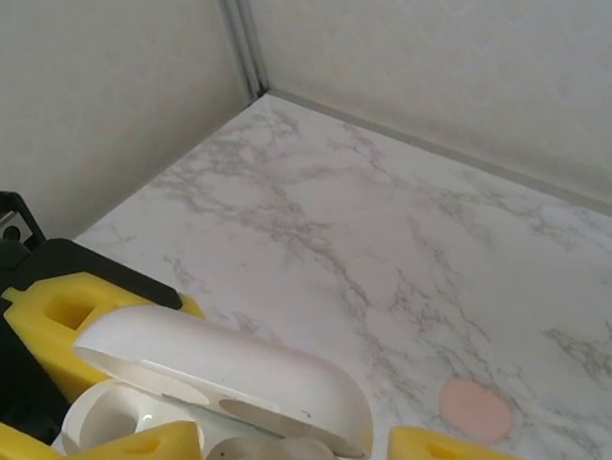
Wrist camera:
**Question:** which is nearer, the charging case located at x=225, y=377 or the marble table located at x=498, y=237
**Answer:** the charging case

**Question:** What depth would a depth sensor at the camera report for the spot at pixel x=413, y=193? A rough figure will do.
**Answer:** roughly 25 inches

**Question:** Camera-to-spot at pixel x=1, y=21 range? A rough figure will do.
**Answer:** roughly 23 inches

